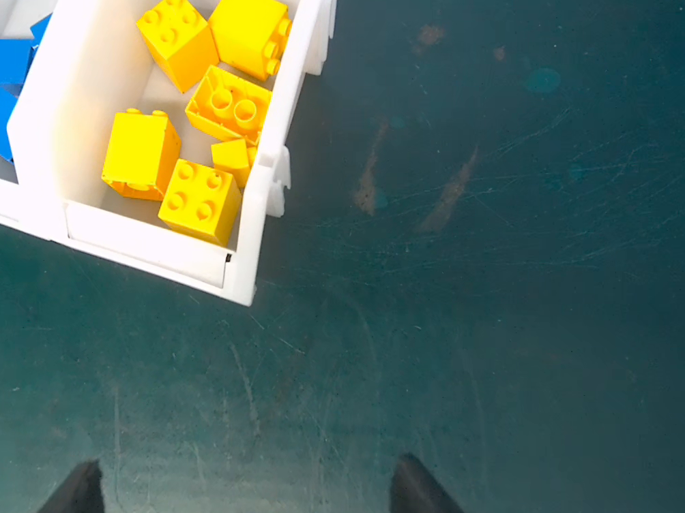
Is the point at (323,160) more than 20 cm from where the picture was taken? yes
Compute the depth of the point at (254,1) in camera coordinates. 26.7 cm
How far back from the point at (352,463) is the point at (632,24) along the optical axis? 7.4 cm
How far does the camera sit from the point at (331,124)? 29.3 cm
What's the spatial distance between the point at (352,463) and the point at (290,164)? 16.2 cm
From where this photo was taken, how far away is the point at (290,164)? 28.5 cm
